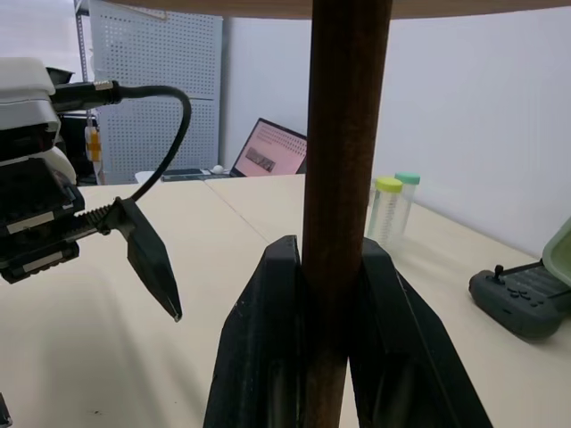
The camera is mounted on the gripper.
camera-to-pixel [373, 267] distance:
2.8 inches
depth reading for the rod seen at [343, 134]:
2.5 inches
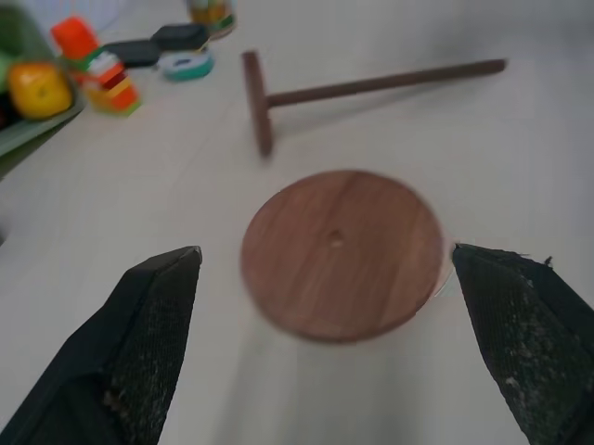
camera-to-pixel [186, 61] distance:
19.0 inches
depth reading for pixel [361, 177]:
11.2 inches
